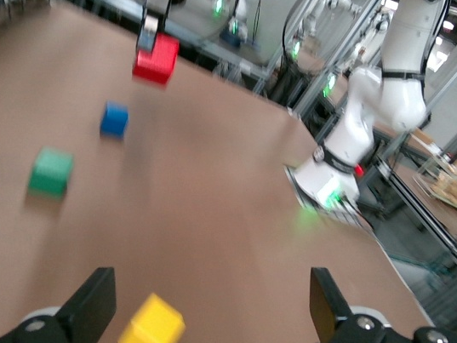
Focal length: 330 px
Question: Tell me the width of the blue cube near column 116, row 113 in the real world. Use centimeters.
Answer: 5.0 centimeters

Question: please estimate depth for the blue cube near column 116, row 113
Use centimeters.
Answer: 73.1 centimeters

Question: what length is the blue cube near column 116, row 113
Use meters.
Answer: 0.074 meters

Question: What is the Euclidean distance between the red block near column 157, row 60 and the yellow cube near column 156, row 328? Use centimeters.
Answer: 38.0 centimeters

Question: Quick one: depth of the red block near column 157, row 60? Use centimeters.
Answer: 52.3 centimeters

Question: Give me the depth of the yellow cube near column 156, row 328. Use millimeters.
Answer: 389 millimeters

